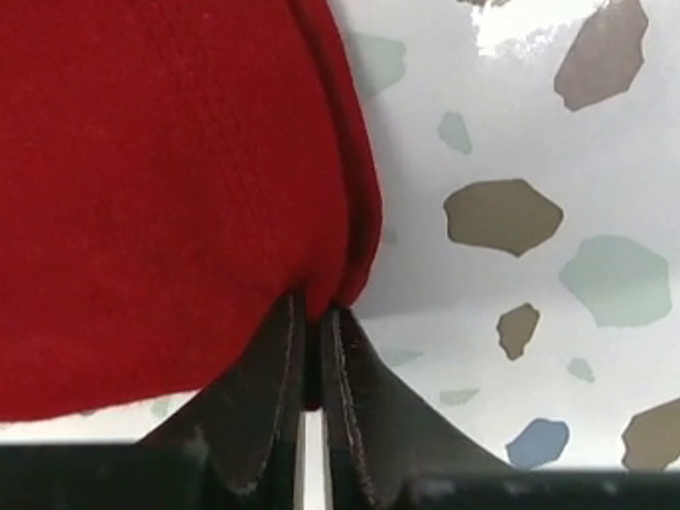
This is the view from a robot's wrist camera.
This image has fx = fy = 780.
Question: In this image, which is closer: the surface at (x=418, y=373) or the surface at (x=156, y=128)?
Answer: The surface at (x=156, y=128).

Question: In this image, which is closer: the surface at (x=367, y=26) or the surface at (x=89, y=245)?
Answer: The surface at (x=367, y=26).

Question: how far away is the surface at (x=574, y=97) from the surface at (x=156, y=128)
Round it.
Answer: 7 cm.

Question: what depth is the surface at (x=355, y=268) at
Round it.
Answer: 15 cm.

